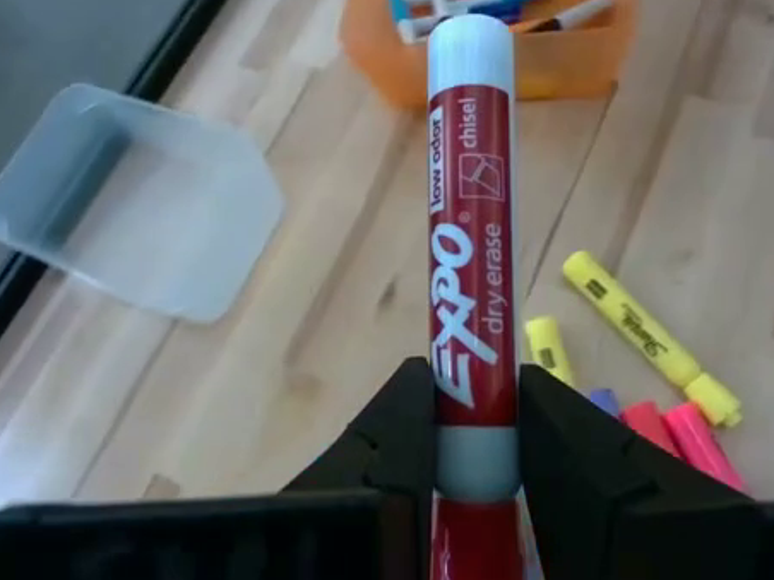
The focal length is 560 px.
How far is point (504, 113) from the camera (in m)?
0.103
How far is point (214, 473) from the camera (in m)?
0.348
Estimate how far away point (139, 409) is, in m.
0.374
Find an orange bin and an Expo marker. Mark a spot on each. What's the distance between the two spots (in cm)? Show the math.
Orange bin: pixel (564, 60), depth ≈ 35.3 cm
Expo marker: pixel (473, 235), depth ≈ 9.7 cm
Offset in the image plane ≈ 15.8 cm
Depth offset = 35.3 - 9.7 = 25.6 cm
Distance = sqrt(offset in the image plane^2 + depth offset^2) = sqrt(15.8^2 + 25.6^2) = 30.1 cm
